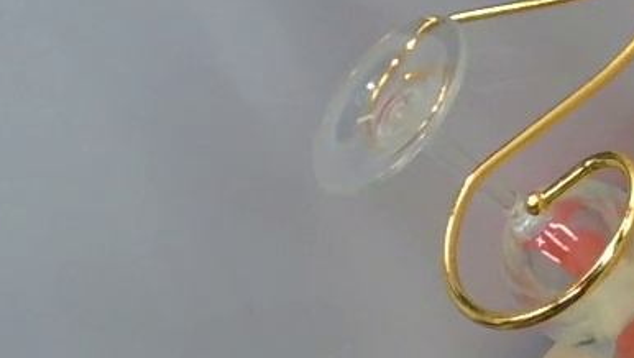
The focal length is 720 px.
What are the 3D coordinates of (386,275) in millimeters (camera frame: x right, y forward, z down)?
(54, 539, 73)

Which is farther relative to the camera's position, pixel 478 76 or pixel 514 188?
pixel 514 188

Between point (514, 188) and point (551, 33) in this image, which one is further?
point (514, 188)

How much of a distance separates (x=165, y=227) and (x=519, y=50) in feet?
0.885

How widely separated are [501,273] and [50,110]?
336mm

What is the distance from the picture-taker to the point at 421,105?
8.91 inches

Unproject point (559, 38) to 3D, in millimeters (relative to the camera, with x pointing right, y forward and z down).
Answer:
(172, 493, -100)

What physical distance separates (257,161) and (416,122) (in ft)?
0.901

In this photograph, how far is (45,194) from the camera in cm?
47.4

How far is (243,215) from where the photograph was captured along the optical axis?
1.648 ft

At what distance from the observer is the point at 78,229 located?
0.485 meters

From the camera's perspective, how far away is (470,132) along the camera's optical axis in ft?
1.670

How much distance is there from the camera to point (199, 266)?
1.676 feet

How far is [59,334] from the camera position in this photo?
0.512 meters

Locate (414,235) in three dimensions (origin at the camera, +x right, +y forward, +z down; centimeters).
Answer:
(7.4, 53.1, 4.2)

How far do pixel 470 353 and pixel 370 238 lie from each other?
0.146 m

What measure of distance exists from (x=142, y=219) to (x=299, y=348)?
0.508ft

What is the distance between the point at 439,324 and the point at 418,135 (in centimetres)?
37.3

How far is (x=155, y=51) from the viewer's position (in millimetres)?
454

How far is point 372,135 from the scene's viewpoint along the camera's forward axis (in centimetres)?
23.9
